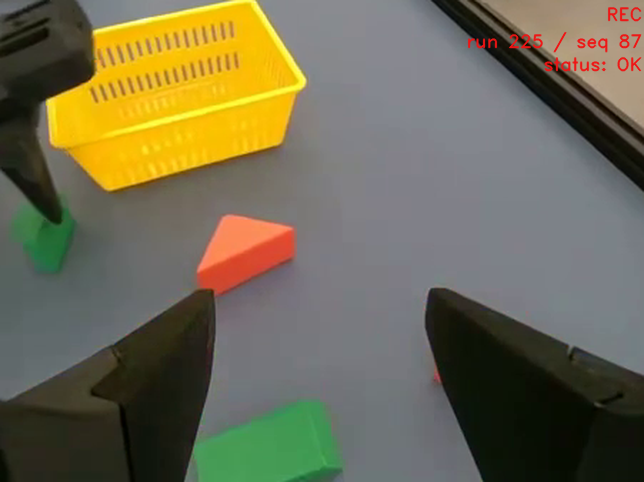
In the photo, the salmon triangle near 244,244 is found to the left of the gripper.
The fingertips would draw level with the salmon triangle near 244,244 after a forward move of 13 centimeters.
